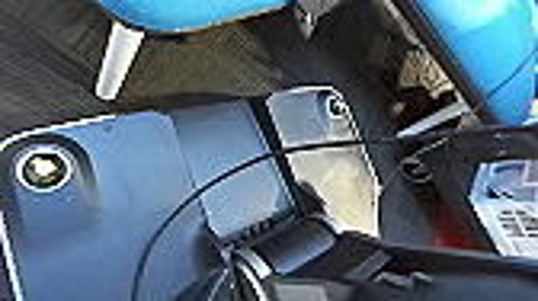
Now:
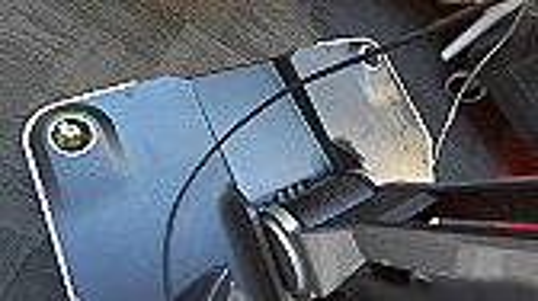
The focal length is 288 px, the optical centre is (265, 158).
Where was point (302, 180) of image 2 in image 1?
[268, 219]
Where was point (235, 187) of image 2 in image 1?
[206, 225]
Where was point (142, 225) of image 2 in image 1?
[111, 265]
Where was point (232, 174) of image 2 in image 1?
[204, 212]
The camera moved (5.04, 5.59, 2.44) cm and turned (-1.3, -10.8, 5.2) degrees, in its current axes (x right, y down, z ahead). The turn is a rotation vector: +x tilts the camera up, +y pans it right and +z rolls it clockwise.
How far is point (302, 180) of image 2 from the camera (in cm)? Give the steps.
In image 1: (268, 219)
Lens distortion: small
Corrected for the turn = (268, 219) rotated by (1.3, 10.8, -5.2) degrees = (328, 210)
Parallax in y = 210 − 180 = 30 px
Pixels from centre = 210 − 158 = 52 px
Depth = (focal length × move down − pixels from centre × move ahead) ÷ parallax = (288 × 5.59 − 52 × 2.44) ÷ 30 = (1609.92 − 126.88) ÷ 30 = 1483.04 ÷ 30 = 49.4 cm
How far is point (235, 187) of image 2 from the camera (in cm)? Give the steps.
In image 1: (206, 225)
Lens distortion: small
Corrected for the turn = (206, 225) rotated by (1.3, 10.8, -5.2) degrees = (267, 219)
Parallax in x = 267 − 235 = 32 px
Pixels from centre = 267 − 265 = 2 px
Depth = (focal length × move right − pixels from centre × move ahead) ÷ parallax = (288 × 5.04 − 2 × 2.44) ÷ 32 = (1451.52 − 4.88) ÷ 32 = 1446.64 ÷ 32 = 45.2 cm
